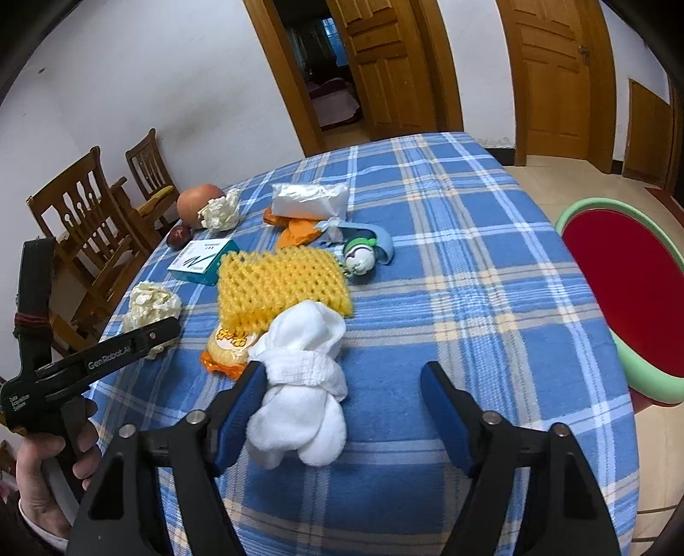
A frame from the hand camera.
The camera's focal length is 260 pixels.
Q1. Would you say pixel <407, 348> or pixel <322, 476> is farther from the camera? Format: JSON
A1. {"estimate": "pixel <407, 348>"}

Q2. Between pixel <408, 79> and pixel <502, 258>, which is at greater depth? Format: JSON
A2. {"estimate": "pixel <408, 79>"}

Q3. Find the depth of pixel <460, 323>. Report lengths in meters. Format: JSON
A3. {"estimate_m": 0.140}

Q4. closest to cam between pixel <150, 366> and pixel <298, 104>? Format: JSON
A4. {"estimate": "pixel <150, 366>"}

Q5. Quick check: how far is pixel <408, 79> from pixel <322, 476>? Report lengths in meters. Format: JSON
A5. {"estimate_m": 1.962}

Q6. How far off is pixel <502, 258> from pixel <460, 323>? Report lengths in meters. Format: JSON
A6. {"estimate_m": 0.065}

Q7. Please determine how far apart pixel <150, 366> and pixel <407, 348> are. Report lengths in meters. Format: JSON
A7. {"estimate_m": 0.223}

